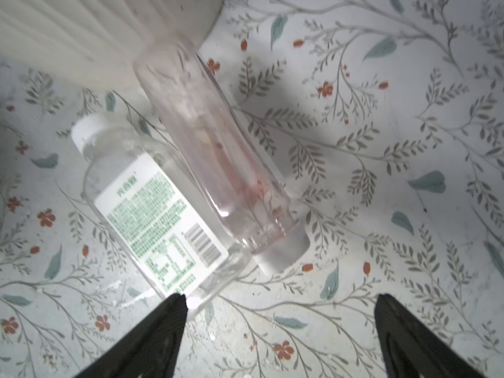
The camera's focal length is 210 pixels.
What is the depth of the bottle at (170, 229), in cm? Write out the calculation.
Physical size ≈ 15.4 cm
Edges: (85, 116), (218, 292)
Size in pixels = √((218 − 85)² + (292 − 116)²) = 221 px
Depth = focal length × physical size / size in pixels = 210 × 15.4 / 221 = 14.6 cm
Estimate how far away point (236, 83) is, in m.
0.194
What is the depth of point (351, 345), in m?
0.178
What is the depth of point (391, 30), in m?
0.190
